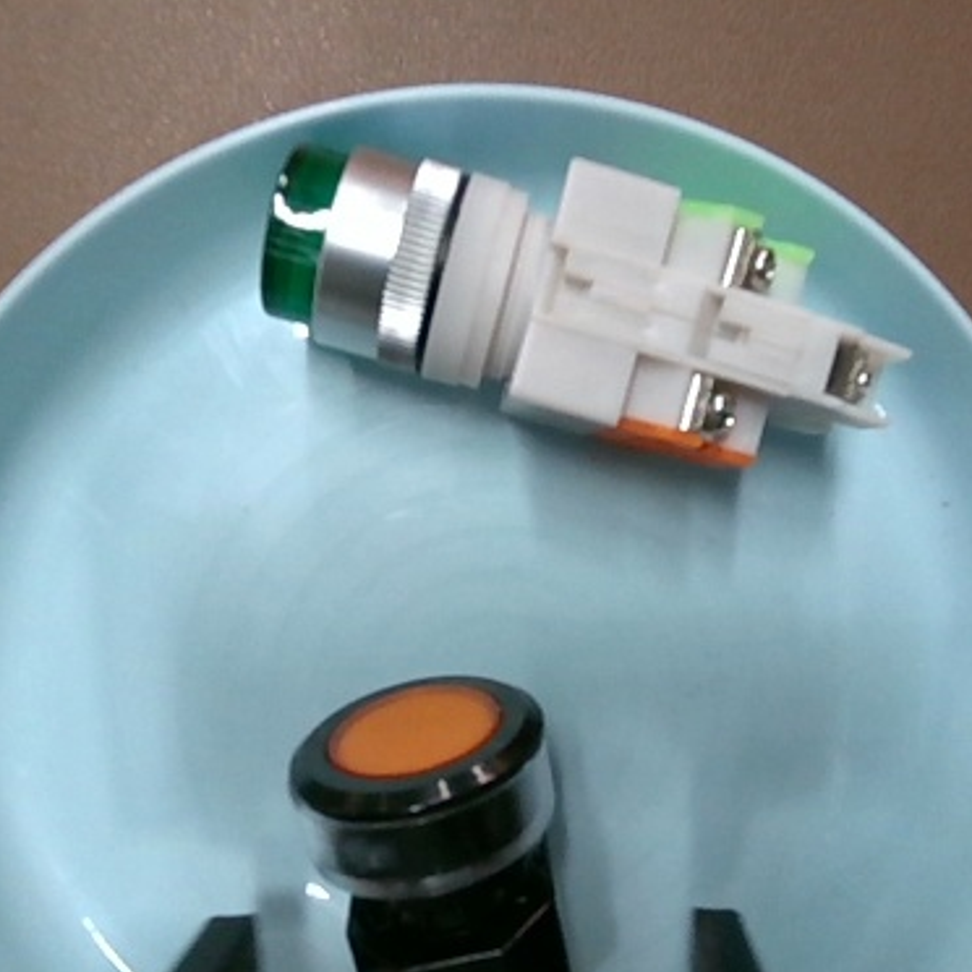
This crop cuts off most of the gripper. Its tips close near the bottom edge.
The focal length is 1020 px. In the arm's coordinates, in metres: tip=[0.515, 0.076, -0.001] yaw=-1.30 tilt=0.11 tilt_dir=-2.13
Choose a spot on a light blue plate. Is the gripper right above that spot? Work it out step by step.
Light blue plate: pixel (163, 534)
Where the gripper would land: (478, 955)
Gap right in the image ~ -0.046 m
Gap up in the image ~ 0.069 m
Image right, in the arm's axes = (cos(yaw), sin(yaw)) = (cos(-1.30), sin(-1.30)) = (0.267, -0.964)
Image up, in the arm's axes = (-sin(yaw), cos(yaw)) = (0.964, 0.267)
Move = gap right * image right + gap up * image up = -0.046 * (0.267, -0.964) + 0.069 * (0.964, 0.267) = (0.054, 0.063) m
New position = tip + move = (0.515, 0.076) + (0.054, 0.063) = (0.569, 0.139) m
Length of the move = sqrt(0.054**2 + 0.063**2) = 0.083 m
Lined up (within 0.02 m)? 0.083 >= 0.02, so no
